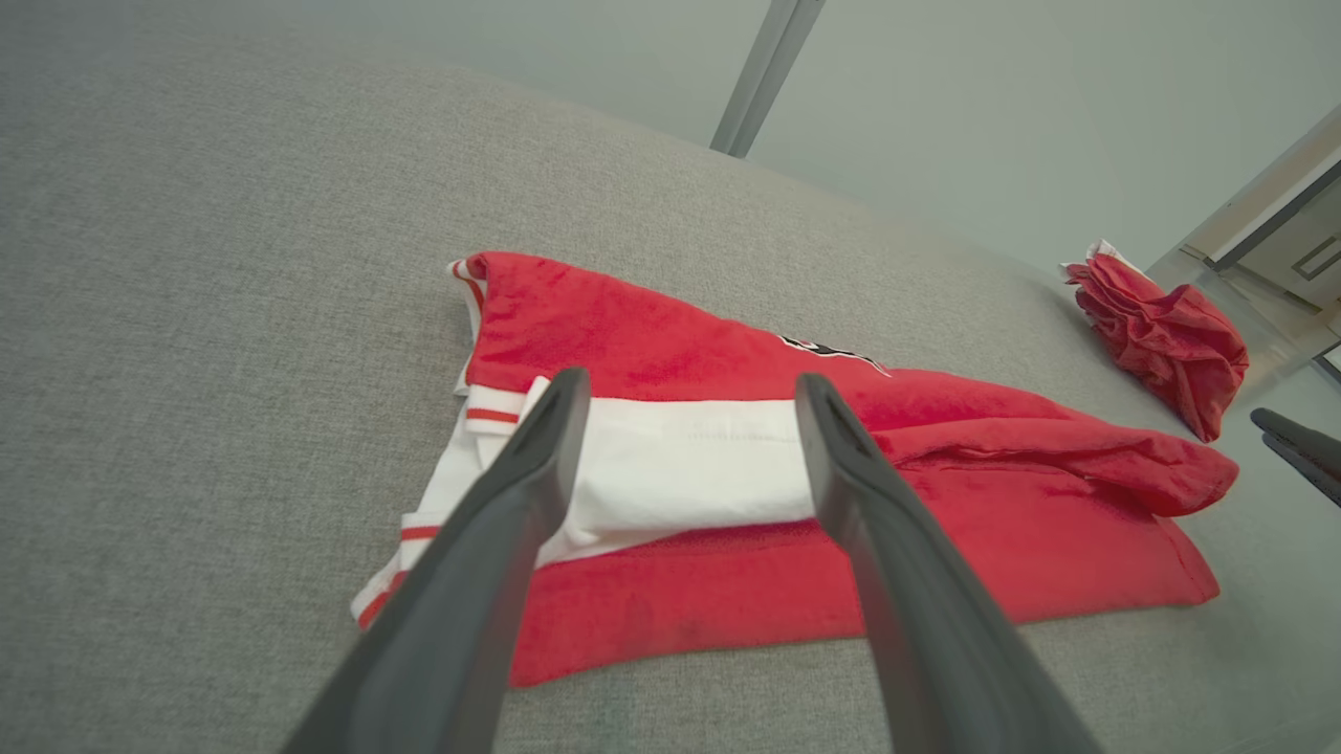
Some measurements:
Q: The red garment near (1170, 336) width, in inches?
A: 3.3 in
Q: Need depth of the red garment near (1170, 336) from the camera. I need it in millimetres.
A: 405 mm
